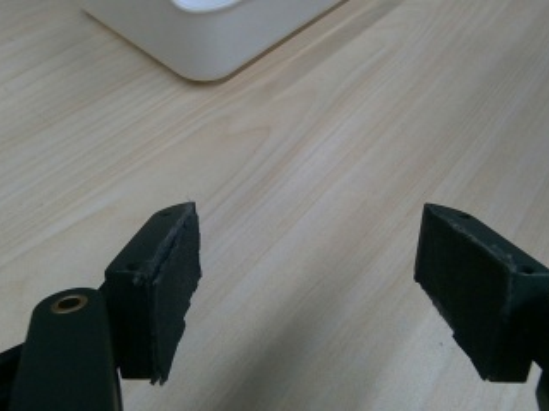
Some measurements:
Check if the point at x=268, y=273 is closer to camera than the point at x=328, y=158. Yes.
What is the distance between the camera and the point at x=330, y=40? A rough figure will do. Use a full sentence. In this image, the depth of the point at x=330, y=40 is roughly 25 cm.
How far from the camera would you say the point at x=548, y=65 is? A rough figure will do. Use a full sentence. From the viewpoint of this photo, the point at x=548, y=65 is 25 cm away.
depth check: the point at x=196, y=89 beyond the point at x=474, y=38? No.
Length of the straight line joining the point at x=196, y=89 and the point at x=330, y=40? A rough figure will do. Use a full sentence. The point at x=196, y=89 and the point at x=330, y=40 sit about 10 cm from each other.
